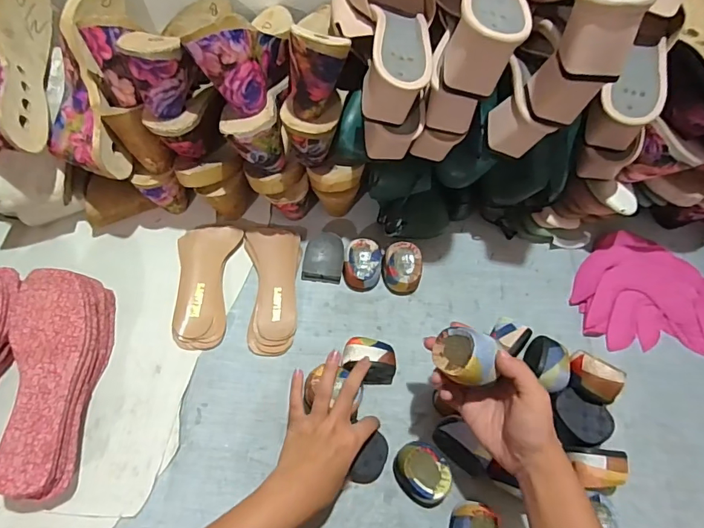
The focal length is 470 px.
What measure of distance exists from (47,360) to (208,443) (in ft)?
0.65

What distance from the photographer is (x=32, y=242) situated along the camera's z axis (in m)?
0.61

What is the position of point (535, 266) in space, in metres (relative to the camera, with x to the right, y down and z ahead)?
(0.244, 0.003, 0.645)

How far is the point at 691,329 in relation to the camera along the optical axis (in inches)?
24.07

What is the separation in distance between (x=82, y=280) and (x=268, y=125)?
0.958 ft

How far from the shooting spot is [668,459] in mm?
544

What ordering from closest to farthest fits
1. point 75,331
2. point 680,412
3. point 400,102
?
point 400,102 < point 75,331 < point 680,412

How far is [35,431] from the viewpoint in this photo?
1.508 ft

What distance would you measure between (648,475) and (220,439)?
478mm

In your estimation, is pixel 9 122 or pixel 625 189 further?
pixel 625 189

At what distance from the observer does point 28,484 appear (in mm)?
438

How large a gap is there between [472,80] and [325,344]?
1.130 feet

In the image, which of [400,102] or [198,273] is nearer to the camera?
[400,102]

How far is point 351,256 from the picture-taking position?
601 mm

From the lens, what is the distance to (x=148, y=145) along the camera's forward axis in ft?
1.72

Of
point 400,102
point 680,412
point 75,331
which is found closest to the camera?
point 400,102

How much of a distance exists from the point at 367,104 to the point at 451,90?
0.262 feet

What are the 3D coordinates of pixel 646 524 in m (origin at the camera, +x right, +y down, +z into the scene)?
(0.313, 0.278, 0.520)

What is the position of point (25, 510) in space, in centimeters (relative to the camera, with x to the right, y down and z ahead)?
(-35.1, 26.5, 48.0)

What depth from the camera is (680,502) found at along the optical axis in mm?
526

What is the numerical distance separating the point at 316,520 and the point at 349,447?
0.350 ft

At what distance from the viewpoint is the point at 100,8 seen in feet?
1.76

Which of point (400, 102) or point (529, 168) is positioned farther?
point (529, 168)
